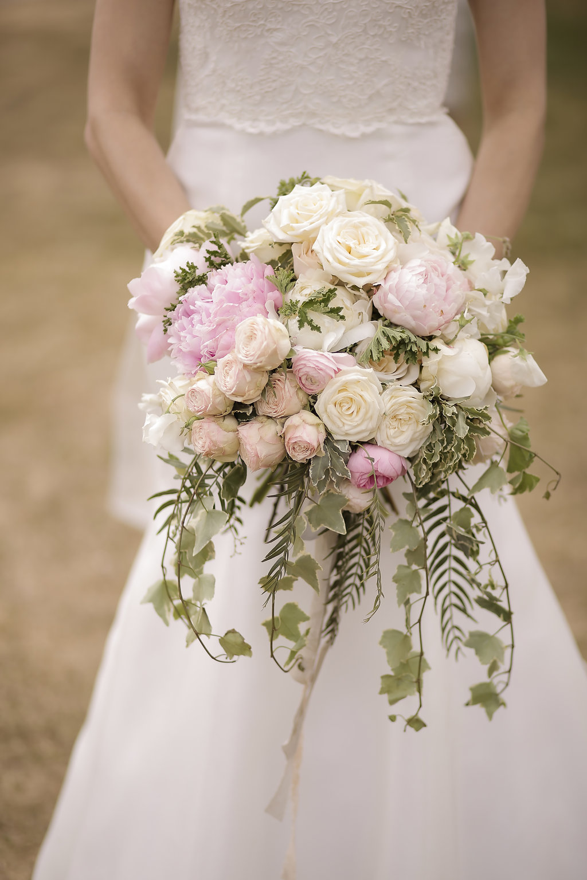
Say the depth of the pink peony at column 219, row 313. -> Maybe 86.5 centimetres.
please estimate depth for the bridal bouquet -> Roughly 83.4 centimetres.
Could you check if the spot at column 506, row 81 is closer to the camera than 50 centimetres? (Y/N) -> N.
Distance of the pink peony at column 219, row 313 relative to the spot at column 515, row 562? -> My estimate is 57.0 centimetres.
Let me know the depth of the spot at column 423, row 34. -> The camera is 111.7 centimetres from the spot at column 423, row 34.
